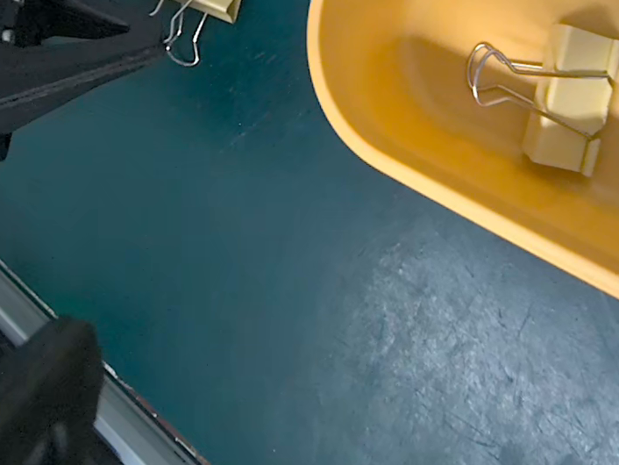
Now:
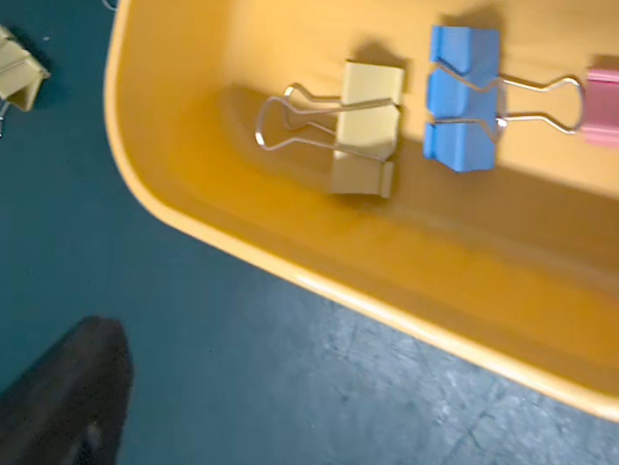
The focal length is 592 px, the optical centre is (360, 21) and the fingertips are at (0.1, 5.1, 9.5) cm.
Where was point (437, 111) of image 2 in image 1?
out of view
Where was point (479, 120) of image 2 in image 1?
out of view
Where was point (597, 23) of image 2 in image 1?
out of view
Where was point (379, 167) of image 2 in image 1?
[584, 142]
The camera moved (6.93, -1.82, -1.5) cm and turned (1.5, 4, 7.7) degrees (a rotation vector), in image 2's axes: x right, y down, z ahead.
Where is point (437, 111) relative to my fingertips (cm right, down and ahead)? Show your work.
Same point in image 1: out of view, so can't triangulate
Depth ≈ 24.5 cm
Right of the camera ≈ 3.2 cm
Down from the camera ≈ 3.5 cm
From the fingertips = (right, down, depth) − fingertips = (3.2, 3.5, 24.5) − (0.1, 5.1, 9.5) = (3.1, -1.6, 15.0) cm
Between the fingers? no
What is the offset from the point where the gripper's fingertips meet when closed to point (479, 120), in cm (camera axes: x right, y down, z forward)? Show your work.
Same point in image 1: out of view, so can't triangulate
Depth ≈ 21.6 cm
Right of the camera ≈ 4.3 cm
Down from the camera ≈ 3.4 cm
From the fingertips = (right, down, depth) − fingertips = (4.3, 3.4, 21.6) − (0.1, 5.1, 9.5) = (4.2, -1.7, 12.1) cm
Between the fingers? no
